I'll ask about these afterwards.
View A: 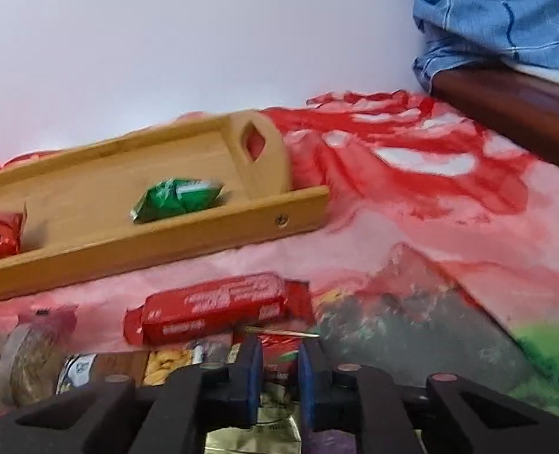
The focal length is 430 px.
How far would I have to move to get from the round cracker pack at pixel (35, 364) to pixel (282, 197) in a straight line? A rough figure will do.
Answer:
17 cm
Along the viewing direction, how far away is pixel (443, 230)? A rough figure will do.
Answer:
26 cm
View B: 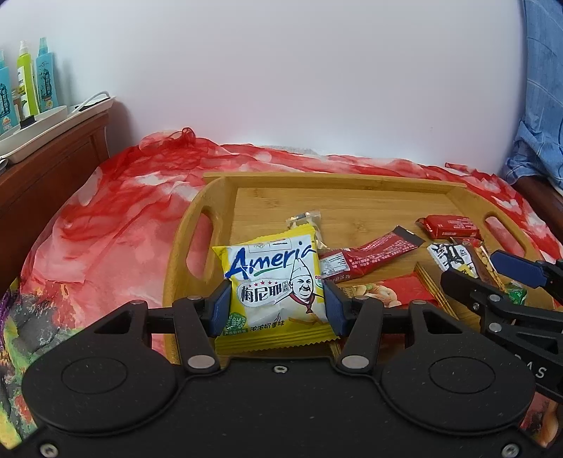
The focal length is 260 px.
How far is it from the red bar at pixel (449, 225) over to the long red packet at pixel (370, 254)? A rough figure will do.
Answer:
12 cm
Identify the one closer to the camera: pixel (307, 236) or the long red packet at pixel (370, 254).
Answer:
Pixel (307, 236)
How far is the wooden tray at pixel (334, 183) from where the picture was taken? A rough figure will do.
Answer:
32 cm
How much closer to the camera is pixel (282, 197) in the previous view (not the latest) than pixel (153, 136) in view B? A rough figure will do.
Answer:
23 cm
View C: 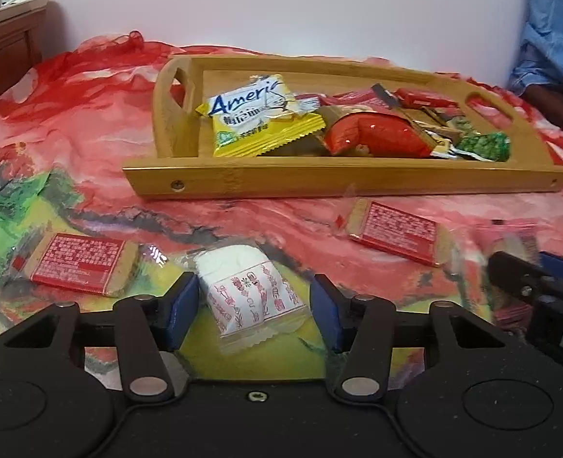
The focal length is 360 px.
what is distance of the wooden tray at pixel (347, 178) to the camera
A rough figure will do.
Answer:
22 cm
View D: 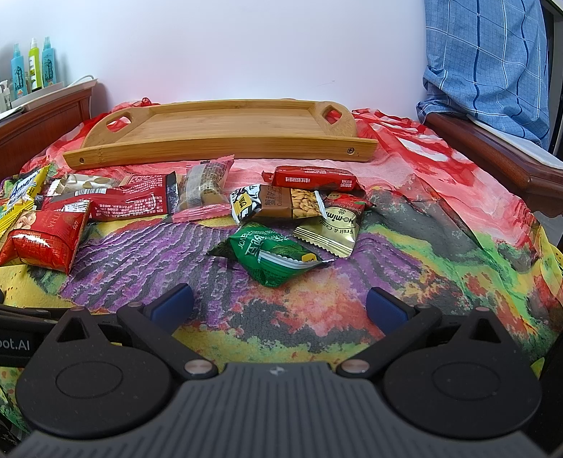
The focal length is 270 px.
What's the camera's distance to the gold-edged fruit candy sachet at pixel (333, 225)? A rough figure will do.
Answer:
19 cm
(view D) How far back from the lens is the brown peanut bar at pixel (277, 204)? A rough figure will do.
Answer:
18 cm
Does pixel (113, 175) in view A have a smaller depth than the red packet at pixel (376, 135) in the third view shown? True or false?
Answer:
False
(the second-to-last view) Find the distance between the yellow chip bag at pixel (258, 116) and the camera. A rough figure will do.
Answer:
24 cm
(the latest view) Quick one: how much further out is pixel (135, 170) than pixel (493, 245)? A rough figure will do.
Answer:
7 cm
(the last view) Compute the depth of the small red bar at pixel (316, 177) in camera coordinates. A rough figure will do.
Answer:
22 cm
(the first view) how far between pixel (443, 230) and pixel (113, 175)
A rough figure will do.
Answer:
30 cm
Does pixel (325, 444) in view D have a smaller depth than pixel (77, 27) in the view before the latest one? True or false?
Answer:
True
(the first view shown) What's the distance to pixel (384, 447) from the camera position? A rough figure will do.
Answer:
6 cm
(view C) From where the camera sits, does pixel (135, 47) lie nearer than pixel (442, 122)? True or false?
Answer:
False
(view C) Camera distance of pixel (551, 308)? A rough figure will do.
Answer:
11 cm
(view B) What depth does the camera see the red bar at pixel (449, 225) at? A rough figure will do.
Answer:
24 cm
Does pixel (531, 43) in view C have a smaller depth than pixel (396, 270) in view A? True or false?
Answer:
False
